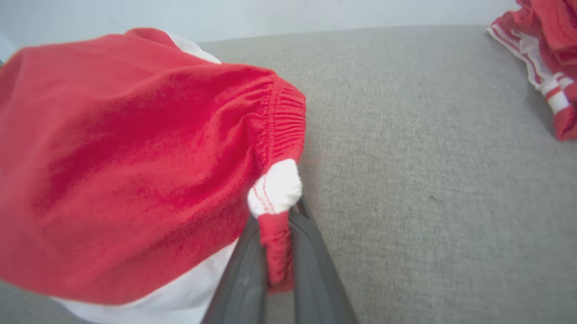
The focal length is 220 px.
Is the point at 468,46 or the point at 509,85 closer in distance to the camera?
the point at 509,85

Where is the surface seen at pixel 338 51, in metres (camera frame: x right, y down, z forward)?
(0.052, -0.112, 0.227)

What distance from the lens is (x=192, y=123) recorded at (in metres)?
0.128

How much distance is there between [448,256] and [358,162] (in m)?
0.062

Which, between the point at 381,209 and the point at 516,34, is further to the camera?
the point at 516,34

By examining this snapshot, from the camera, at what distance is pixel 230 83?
0.421ft

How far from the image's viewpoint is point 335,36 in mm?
259

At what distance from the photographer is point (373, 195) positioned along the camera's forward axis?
0.389ft

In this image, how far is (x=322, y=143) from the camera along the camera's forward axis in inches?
5.75

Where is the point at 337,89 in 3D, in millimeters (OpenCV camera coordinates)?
(41, -58, 180)

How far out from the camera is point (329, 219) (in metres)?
0.115

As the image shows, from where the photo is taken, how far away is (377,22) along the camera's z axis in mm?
393

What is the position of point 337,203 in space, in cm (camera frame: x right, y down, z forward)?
(2.7, 2.3, 11.9)

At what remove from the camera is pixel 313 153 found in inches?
5.59

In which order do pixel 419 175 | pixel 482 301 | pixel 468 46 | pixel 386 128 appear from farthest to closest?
pixel 468 46 > pixel 386 128 > pixel 419 175 > pixel 482 301

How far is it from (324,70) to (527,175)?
0.159m

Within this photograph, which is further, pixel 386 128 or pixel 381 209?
pixel 386 128

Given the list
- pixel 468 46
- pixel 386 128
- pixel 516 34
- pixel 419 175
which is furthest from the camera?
pixel 468 46

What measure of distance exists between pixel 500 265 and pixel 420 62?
164mm

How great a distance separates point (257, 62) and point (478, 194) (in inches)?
8.72

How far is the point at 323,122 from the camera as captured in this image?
0.516 feet

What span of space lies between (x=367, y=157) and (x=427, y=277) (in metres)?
0.067

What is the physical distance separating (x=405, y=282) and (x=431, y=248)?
0.066 feet
